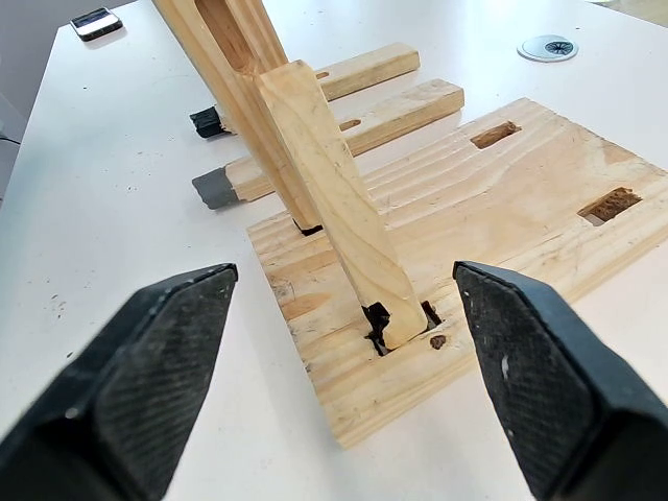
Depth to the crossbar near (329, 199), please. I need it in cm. It's roughly 12.8 centimeters from the lens.
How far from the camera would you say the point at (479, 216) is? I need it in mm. 187 millimeters.
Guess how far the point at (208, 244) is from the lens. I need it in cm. Estimated at 23.4 centimeters.
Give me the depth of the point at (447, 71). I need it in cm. Approximately 31.9 centimeters.
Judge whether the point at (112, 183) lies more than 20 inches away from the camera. no
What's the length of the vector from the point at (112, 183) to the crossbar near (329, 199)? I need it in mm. Straight line: 280 millimeters.
